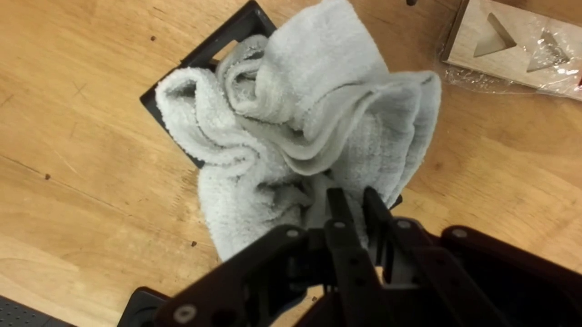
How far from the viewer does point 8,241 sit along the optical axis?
337 mm

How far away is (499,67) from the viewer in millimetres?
280

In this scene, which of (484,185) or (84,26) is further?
(484,185)

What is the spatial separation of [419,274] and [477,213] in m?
0.28

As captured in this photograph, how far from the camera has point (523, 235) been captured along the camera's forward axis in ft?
1.10

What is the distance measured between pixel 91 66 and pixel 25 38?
0.192 feet

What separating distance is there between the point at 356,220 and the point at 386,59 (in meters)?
0.19

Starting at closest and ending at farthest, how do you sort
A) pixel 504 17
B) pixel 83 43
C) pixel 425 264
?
pixel 425 264 < pixel 504 17 < pixel 83 43

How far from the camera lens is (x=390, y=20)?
28.8 cm

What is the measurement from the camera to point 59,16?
11.30 inches

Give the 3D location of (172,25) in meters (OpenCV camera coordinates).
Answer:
(-0.104, -0.121, 0.288)

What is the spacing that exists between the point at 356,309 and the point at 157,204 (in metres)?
0.29

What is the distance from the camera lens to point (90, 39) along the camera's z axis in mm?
291

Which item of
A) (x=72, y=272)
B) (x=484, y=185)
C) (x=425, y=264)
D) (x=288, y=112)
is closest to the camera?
(x=425, y=264)

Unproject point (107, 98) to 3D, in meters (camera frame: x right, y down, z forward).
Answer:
(-0.168, -0.061, 0.304)

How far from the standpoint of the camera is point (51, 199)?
0.33 metres

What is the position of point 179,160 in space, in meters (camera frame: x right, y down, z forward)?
(-0.107, -0.005, 0.317)

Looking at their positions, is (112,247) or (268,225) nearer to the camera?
(268,225)

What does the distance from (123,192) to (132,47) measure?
0.447 ft

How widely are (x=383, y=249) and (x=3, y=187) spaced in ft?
1.21

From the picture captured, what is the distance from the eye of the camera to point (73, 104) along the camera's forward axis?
1.000ft

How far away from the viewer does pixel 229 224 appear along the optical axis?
0.524ft
